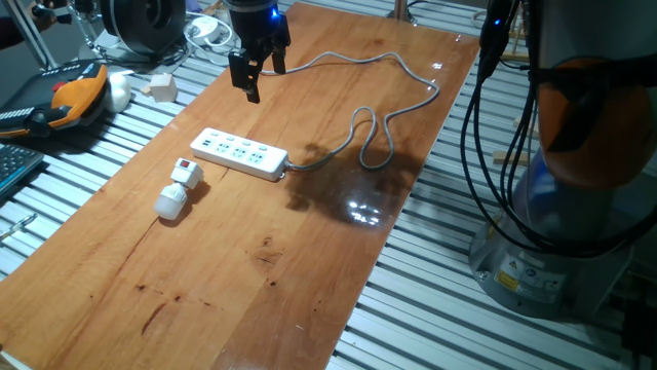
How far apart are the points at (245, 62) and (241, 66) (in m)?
0.009
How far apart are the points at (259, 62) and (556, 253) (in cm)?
53.2
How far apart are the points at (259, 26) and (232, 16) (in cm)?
4.4
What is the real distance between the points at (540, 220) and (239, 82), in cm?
49.8
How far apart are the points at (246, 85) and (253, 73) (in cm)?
2.6
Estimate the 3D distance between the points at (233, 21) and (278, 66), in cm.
14.5
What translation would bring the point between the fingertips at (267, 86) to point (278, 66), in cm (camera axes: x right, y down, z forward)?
1.9, -4.0, 1.3
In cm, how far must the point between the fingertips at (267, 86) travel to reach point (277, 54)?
5.9
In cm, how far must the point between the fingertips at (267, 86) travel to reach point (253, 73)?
7.4
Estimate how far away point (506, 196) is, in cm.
71.7
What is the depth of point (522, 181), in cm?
69.6
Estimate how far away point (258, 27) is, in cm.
71.4
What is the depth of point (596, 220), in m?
0.65
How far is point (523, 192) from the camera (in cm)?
68.8
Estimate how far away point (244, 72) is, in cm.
73.8
